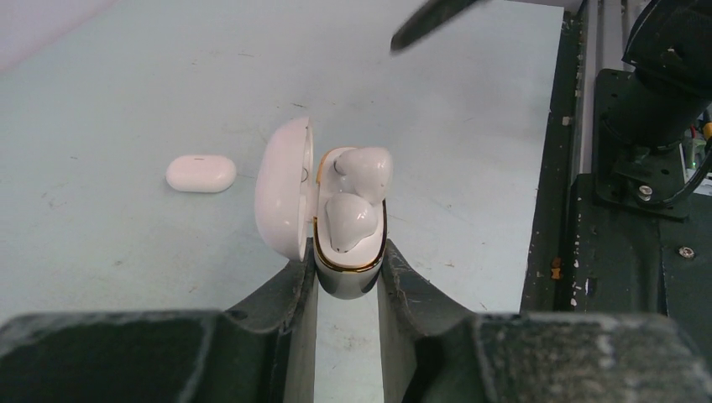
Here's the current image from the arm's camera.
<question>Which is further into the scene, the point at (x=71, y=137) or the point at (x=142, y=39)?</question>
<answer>The point at (x=142, y=39)</answer>
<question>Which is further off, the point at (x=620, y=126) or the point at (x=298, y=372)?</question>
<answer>The point at (x=620, y=126)</answer>
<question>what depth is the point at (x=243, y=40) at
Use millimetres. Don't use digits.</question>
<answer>Five hundred seventeen millimetres</answer>
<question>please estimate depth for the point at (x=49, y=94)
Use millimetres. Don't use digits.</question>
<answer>Four hundred sixty-five millimetres</answer>
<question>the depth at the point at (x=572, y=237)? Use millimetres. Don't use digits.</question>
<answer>Two hundred ninety-nine millimetres</answer>
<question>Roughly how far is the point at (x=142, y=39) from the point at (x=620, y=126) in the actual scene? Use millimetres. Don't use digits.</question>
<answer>Six hundred thirty-one millimetres</answer>
